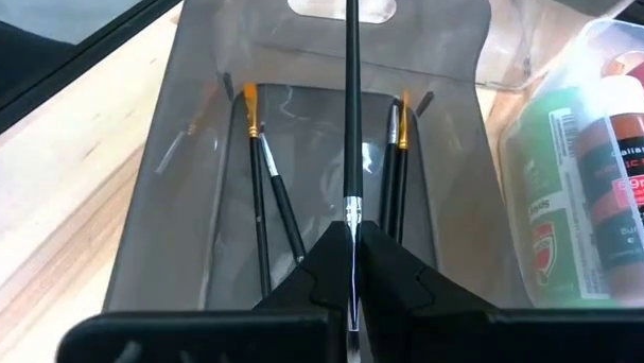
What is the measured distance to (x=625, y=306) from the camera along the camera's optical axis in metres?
0.12

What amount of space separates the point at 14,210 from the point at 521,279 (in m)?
0.27

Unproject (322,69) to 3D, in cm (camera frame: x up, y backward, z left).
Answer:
(7.3, -22.5, 0.0)

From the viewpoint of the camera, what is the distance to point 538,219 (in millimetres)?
179

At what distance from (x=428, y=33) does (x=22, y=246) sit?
9.42 inches

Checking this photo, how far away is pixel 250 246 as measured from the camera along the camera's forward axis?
7.07 inches

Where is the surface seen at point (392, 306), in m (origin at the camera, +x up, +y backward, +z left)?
(-0.024, -0.067, -0.014)

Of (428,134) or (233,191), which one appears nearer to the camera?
(233,191)

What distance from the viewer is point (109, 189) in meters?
0.18

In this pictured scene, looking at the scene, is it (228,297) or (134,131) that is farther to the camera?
(134,131)

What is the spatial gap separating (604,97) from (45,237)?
27.2cm

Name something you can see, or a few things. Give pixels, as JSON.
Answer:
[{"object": "thin black-handled brush", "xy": [349, 111]}, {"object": "silver ferrule", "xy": [351, 210]}]

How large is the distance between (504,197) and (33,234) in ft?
0.85

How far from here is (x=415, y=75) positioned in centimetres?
22.7

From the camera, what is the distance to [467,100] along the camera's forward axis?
0.23 metres

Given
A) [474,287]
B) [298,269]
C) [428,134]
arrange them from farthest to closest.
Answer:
[428,134], [474,287], [298,269]

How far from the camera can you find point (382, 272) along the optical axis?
74mm

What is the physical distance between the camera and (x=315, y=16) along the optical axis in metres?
0.19
